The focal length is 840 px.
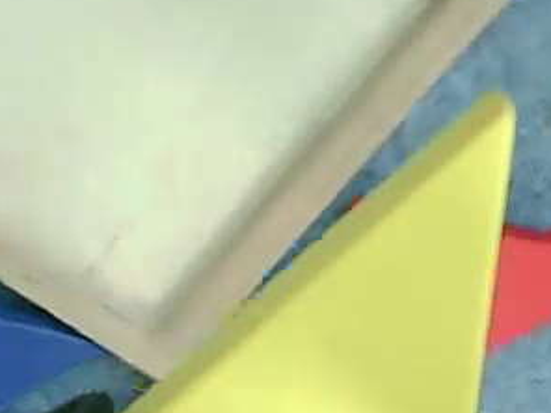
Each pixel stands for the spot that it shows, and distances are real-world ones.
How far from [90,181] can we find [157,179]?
0.049ft

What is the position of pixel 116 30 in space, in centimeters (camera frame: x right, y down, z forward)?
(-3.3, -3.6, 17.6)

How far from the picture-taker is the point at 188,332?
0.197 metres

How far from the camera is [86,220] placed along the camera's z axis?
190 millimetres

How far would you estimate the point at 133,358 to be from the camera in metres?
0.198

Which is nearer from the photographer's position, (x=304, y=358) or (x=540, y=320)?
(x=304, y=358)

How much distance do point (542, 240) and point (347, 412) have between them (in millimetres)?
100

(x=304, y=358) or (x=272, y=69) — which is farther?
(x=272, y=69)

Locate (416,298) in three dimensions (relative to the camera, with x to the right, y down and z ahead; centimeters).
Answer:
(1.7, 1.1, 10.1)

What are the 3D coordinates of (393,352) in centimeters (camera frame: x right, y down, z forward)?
(1.4, 1.8, 10.3)

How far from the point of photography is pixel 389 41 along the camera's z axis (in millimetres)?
180

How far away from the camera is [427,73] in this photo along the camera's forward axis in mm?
178

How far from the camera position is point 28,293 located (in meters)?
0.190

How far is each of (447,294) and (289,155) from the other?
0.091 metres

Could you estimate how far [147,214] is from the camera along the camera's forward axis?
0.625 ft

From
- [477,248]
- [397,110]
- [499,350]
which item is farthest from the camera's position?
[499,350]

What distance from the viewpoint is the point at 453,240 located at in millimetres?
99

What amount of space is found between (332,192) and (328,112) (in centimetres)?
1.7

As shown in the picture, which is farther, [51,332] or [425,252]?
[51,332]

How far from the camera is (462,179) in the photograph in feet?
0.318

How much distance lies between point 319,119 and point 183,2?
3.8cm

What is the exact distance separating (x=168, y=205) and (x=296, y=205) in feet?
0.096

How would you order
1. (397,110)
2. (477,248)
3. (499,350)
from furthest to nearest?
(499,350) → (397,110) → (477,248)
